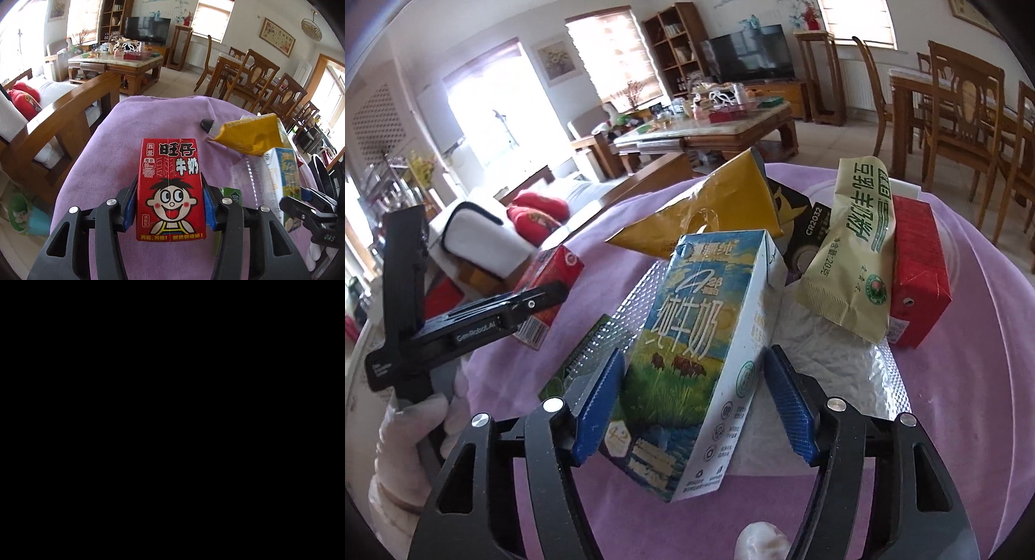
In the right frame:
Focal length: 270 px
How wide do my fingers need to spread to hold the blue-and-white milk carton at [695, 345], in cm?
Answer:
Approx. 5.7 cm.
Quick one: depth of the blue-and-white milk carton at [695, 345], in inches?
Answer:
Approx. 3.9 in.
